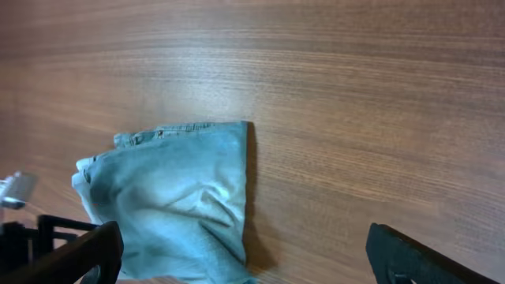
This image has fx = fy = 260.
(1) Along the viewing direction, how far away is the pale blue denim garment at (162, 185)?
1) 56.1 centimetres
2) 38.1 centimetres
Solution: 2
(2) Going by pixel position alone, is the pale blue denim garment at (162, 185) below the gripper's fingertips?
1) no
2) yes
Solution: 1
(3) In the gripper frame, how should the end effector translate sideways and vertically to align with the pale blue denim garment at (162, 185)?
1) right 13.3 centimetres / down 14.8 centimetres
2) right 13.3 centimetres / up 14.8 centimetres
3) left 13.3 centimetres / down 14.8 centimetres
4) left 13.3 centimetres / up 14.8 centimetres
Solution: 3
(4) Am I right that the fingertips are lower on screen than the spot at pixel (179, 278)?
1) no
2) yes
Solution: 1
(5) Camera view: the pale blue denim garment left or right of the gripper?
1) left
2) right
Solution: 1
